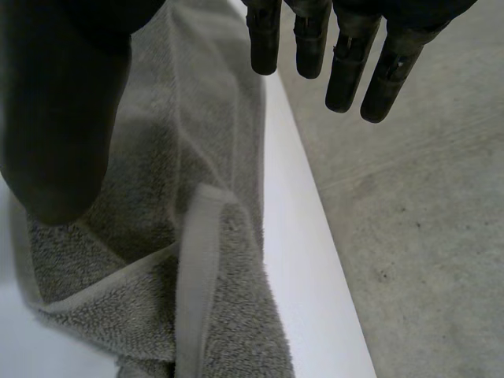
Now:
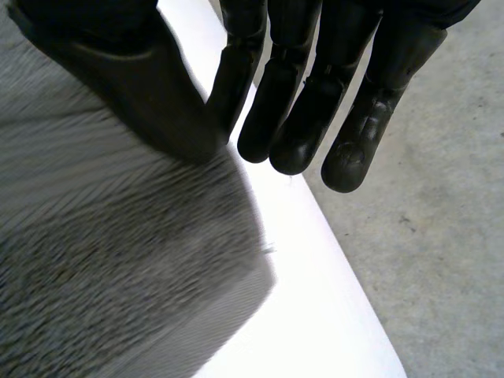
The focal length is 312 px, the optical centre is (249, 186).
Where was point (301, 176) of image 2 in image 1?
[357, 320]
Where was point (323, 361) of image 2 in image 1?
out of view
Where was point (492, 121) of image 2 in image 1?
out of view
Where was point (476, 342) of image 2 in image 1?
out of view
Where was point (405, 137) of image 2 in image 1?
[451, 317]
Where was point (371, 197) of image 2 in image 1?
[414, 356]
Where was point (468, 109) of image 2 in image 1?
out of view
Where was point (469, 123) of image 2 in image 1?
out of view
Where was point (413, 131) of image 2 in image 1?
[459, 315]
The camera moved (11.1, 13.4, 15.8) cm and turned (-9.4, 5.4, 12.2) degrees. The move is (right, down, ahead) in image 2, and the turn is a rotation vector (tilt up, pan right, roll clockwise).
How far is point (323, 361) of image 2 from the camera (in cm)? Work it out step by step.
Same point in image 1: out of view, so can't triangulate
Depth by eye ≈ 31.1 cm
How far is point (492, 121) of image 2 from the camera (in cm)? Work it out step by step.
Same point in image 1: out of view, so can't triangulate
Depth by eye ≈ 40.0 cm
